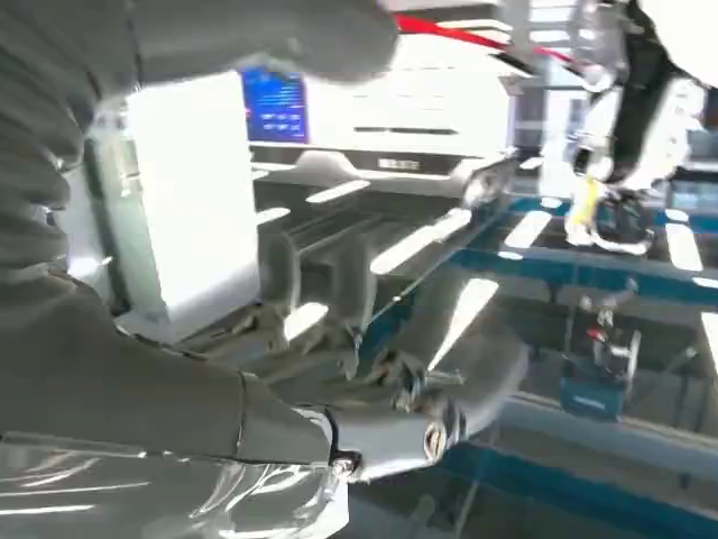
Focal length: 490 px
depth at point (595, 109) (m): 1.52
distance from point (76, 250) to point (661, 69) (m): 3.86
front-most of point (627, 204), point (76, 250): point (627, 204)
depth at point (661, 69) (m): 1.54
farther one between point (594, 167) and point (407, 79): point (407, 79)
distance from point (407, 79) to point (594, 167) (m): 6.18
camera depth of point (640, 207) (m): 1.83
